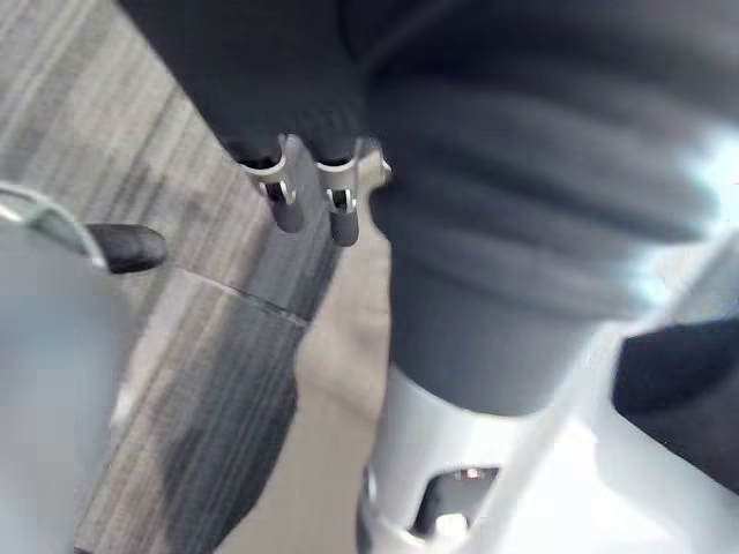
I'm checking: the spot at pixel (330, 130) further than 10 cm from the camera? no
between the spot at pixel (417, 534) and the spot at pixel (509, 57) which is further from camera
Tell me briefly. The spot at pixel (417, 534) is the farther one.
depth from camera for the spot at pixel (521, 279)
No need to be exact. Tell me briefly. Somewhere near 5 cm.
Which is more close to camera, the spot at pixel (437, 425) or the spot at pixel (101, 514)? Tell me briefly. The spot at pixel (437, 425), it seems.
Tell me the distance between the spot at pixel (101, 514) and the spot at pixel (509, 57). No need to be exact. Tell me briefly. Looks like 65 cm.
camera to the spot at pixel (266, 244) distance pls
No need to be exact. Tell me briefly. It's about 57 cm away.
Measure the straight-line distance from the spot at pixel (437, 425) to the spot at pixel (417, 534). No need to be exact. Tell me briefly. Straight line: 3 cm.
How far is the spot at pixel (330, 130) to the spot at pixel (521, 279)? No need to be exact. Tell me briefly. That's roughly 6 cm.
